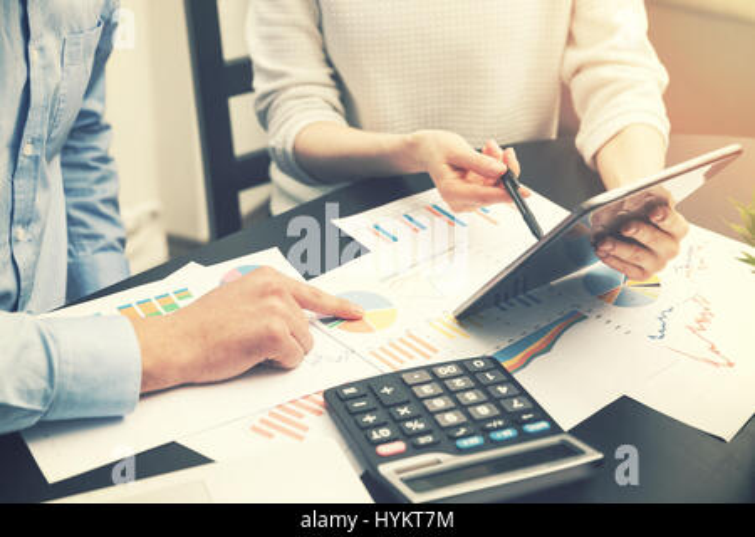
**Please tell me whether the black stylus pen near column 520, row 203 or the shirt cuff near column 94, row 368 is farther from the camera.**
The black stylus pen.

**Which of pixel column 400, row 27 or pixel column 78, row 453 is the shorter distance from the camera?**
Pixel column 78, row 453.

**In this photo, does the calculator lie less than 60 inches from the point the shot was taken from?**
Yes.

